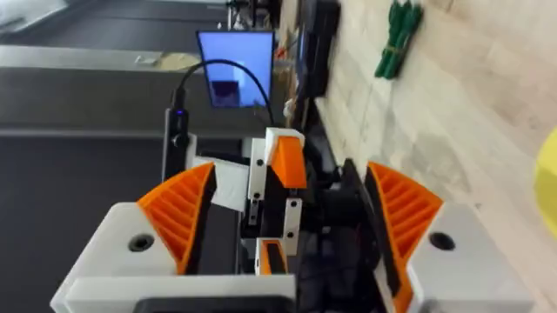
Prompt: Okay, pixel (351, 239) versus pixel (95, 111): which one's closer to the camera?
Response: pixel (351, 239)

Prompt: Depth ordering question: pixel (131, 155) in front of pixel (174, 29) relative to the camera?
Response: Yes

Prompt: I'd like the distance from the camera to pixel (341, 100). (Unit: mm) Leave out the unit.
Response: 681

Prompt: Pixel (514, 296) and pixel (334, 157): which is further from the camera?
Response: pixel (334, 157)

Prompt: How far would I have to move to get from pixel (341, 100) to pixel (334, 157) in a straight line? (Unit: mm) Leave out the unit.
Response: 134

